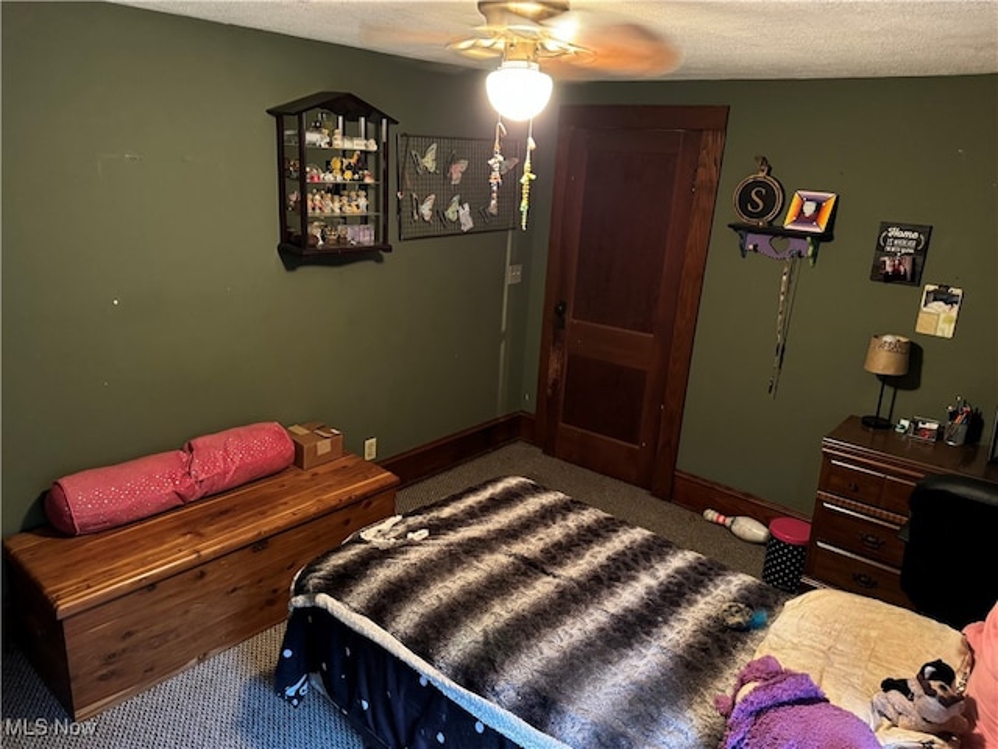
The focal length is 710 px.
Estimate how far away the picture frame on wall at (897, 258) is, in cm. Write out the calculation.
Opposite edges: (906, 223), (896, 284)
True size ≈ 27.1 cm
Size in pixels = sqrt((906 - 896)^2 + (284 - 223)^2) = 62 px
Distance from the camera = focal length * true size / size in pixels = 710 * 27.1 / 62 = 310.3 cm
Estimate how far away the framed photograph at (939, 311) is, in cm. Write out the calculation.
Opposite edges: (944, 284), (934, 336)
True size ≈ 22.7 cm
Size in pixels = sqrt((944 - 934)^2 + (336 - 284)^2) = 53 px
Distance from the camera = focal length * true size / size in pixels = 710 * 22.7 / 53 = 304.1 cm
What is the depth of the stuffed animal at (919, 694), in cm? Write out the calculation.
Opposite edges: (871, 700), (965, 700)
True size ≈ 21.0 cm
Size in pixels = 965 - 871 = 94 px
Distance from the camera = focal length * true size / size in pixels = 710 * 21.0 / 94 = 158.6 cm
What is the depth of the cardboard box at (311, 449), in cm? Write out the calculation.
Opposite edges: (288, 434), (342, 434)
True size ≈ 23.9 cm
Size in pixels = 342 - 288 = 54 px
Distance from the camera = focal length * true size / size in pixels = 710 * 23.9 / 54 = 314.2 cm
